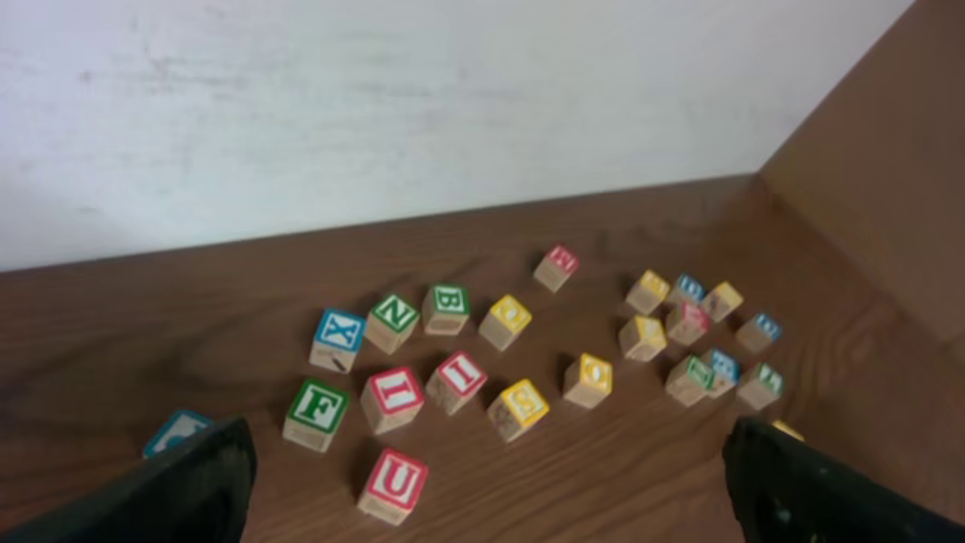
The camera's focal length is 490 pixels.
Query: What would it take, sideways and vertically, for the arm to point at the block at (400, 474)? Round it. Answer in a sentence.
Result: Lining the jaws up with the block at (400, 474) requires a translation of 2 inches to the left and 7 inches down.
